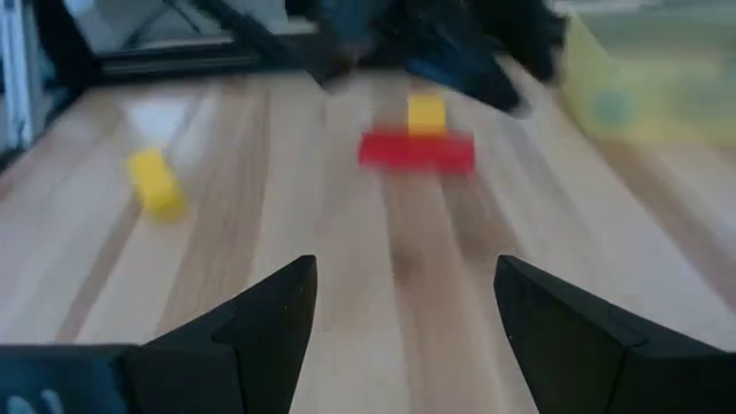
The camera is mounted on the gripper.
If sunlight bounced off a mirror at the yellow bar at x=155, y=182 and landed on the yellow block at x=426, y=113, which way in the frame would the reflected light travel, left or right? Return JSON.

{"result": "right"}

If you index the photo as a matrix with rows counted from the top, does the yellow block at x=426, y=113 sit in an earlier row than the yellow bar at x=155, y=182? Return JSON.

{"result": "yes"}

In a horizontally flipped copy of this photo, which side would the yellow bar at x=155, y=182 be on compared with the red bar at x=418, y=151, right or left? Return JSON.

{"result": "right"}

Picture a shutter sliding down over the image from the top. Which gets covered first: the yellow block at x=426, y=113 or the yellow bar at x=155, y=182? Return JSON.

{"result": "the yellow block"}

